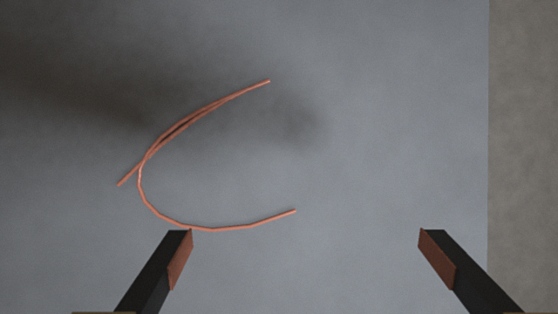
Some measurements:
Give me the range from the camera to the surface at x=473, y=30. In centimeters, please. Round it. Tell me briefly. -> It's roughly 26 cm from the lens.
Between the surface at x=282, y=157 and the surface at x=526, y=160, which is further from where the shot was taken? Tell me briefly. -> That would be the surface at x=526, y=160.
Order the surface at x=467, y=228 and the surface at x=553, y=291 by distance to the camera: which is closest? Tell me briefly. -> It's the surface at x=467, y=228.
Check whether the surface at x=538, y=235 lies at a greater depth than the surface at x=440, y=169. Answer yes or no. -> Yes.
